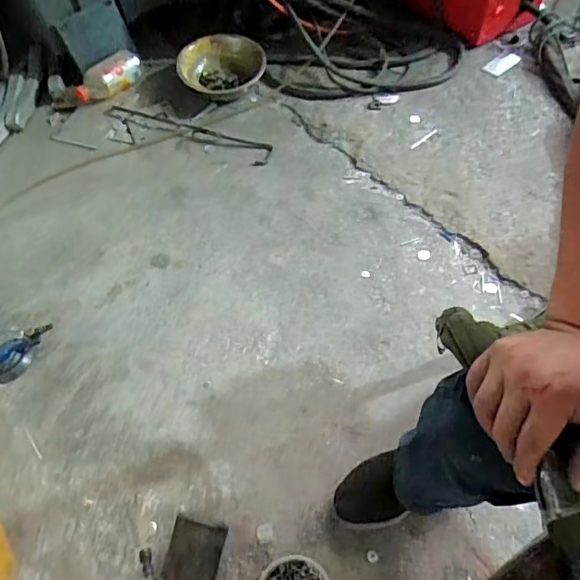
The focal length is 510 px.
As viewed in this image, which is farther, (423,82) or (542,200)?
(423,82)

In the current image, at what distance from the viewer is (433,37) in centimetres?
161.8

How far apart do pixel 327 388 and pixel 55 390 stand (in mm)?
560

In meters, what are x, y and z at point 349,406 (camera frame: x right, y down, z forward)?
(0.115, 0.227, 0.990)

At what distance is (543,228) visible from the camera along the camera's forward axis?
121.8 cm

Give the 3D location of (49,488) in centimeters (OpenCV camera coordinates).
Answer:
(-45.4, 37.4, 95.7)

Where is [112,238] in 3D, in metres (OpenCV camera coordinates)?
(-0.425, -0.123, 1.217)

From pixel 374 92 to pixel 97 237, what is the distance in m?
0.95

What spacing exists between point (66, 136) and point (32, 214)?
403mm

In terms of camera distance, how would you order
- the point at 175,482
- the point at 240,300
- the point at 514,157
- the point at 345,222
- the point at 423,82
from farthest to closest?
the point at 423,82, the point at 514,157, the point at 345,222, the point at 240,300, the point at 175,482

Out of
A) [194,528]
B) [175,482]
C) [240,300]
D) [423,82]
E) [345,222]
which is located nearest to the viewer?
[194,528]

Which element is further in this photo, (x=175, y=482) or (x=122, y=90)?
(x=122, y=90)

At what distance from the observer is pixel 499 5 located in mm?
1834

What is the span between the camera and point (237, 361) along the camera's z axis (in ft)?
3.46

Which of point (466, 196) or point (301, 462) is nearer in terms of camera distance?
point (301, 462)

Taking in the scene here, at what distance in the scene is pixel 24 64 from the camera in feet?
4.76

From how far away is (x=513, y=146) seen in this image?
4.745 feet

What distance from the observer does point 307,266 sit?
3.919 ft

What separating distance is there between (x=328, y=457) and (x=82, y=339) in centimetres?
57.8

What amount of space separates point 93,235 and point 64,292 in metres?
0.15

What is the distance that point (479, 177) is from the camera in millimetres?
1381

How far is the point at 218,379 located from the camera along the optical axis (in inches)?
40.62

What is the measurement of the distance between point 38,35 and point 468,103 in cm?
128.6
